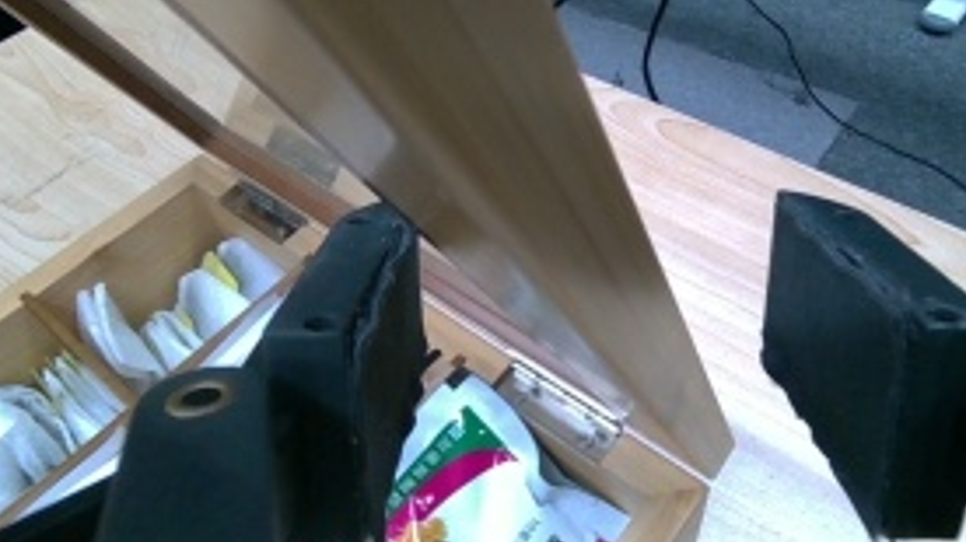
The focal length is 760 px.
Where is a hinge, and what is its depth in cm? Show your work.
Location: (544, 396)
Endpoints: (506, 377), (613, 443)
Apparent size = √((613 − 506)² + (443 − 377)²) = 126 px
Actual size ≈ 3.7 cm
Distance = focal length × actual size / apparent size = 760 × 3.7 / 126 = 22.3 cm
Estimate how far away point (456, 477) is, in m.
0.218
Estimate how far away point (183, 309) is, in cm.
29.6
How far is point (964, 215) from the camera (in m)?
1.183
